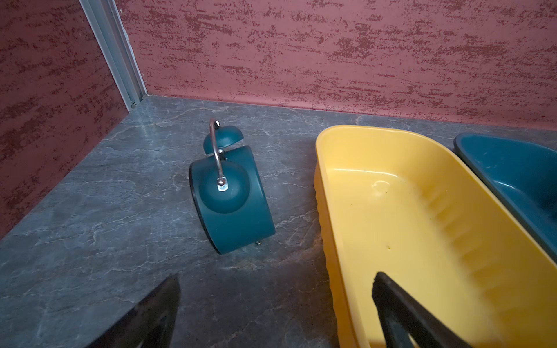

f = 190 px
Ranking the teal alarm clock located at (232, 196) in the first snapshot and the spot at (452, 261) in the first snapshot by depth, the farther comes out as the spot at (452, 261) in the first snapshot.
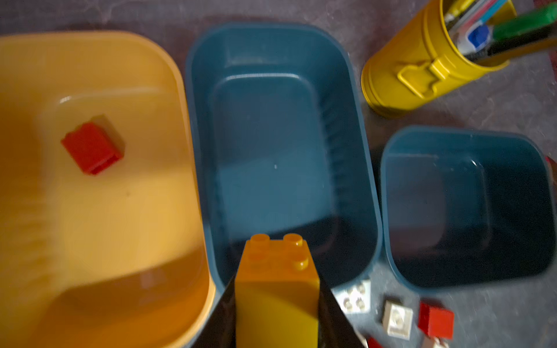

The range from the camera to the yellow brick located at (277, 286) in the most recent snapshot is 7.3 cm.
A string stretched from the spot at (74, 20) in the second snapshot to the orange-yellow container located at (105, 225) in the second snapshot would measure 21.5 cm.
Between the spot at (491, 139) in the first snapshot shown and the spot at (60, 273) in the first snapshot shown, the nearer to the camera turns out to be the spot at (60, 273) in the first snapshot shown.
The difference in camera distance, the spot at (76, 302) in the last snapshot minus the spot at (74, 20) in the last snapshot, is -3.0 cm.
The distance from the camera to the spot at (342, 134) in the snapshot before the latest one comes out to 24.7 cm.
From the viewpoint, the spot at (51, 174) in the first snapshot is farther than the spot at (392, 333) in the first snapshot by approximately 19.2 cm.
